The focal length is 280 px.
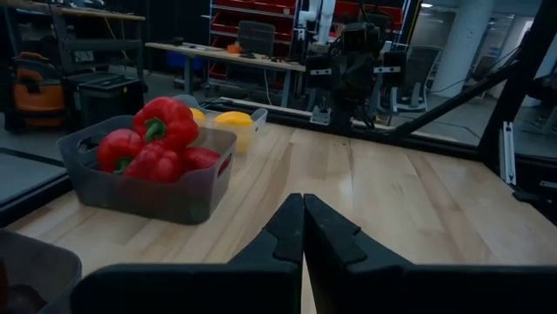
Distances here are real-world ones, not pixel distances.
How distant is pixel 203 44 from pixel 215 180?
140.77 inches

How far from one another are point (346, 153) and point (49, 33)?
373.8 cm

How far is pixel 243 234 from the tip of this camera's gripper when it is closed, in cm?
26.0

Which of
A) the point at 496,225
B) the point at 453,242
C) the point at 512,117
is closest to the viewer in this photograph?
the point at 453,242

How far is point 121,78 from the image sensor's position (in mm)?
2315

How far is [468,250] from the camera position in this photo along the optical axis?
1.236ft

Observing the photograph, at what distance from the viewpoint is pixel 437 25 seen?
4.033 m

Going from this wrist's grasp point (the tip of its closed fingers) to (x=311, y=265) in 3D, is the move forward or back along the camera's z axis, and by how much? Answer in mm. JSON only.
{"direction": "back", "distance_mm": 21}

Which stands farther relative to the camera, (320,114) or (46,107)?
(46,107)

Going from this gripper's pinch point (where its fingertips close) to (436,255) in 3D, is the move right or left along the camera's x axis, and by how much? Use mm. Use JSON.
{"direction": "right", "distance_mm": 191}

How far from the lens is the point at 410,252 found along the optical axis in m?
0.360

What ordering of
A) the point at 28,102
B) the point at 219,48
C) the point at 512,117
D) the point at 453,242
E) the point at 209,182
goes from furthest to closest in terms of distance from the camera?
the point at 219,48 → the point at 28,102 → the point at 512,117 → the point at 453,242 → the point at 209,182

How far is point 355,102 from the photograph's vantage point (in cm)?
70.1

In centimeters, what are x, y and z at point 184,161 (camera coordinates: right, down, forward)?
(-12.9, 0.3, 37.9)

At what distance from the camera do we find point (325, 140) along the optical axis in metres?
0.702

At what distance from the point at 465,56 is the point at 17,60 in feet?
16.977

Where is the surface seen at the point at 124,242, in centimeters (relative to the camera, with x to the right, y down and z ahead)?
(-17.5, 9.3, 31.4)

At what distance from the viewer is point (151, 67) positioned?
12.158ft

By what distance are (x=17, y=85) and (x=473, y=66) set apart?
531.6cm

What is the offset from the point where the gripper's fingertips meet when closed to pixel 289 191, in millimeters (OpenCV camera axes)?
(4, 32, 350)

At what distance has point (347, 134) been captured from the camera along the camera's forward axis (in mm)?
749

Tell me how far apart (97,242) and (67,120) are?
241.5 centimetres

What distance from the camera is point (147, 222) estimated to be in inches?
13.71

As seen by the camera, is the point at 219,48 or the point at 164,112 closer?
the point at 164,112

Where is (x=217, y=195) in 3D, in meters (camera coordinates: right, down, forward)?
(-0.087, 0.049, 0.388)

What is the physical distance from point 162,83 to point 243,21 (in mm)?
1324

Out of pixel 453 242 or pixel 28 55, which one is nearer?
pixel 453 242
